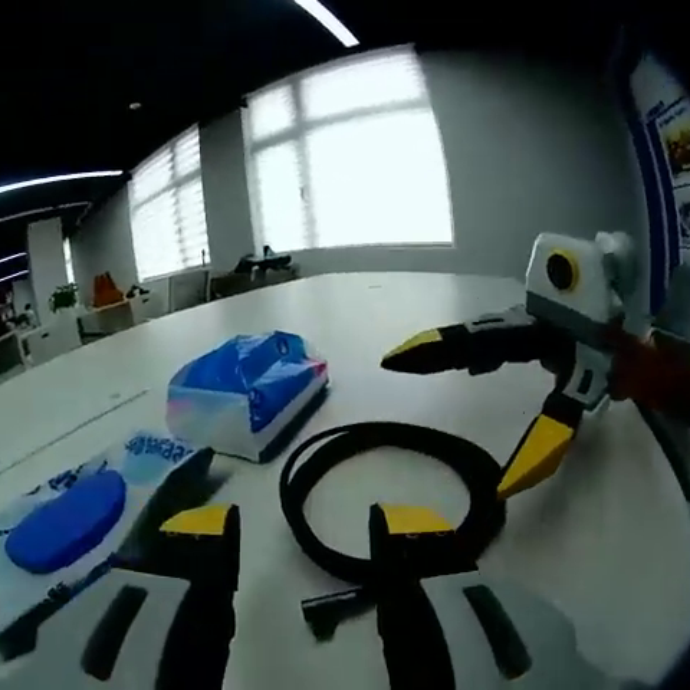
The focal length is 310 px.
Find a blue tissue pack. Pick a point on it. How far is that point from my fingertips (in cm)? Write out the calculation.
Where the fingertips would meet: at (305, 483), depth ~ 12.4 cm
Blue tissue pack: at (245, 396), depth ~ 20.5 cm
Forward = object depth - fingertip depth = 20.5 - 12.4 = 8.1 cm
Right of the fingertips ~ -4.3 cm
Down from the fingertips ~ -3.0 cm
Distance = sqrt(forward**2 + right**2 + down**2) = sqrt(8.1**2 + (-4.3)**2 + (-3.0)**2) = 9.6 cm
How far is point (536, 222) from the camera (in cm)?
134.3
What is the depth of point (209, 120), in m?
2.415
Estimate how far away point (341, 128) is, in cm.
186.6
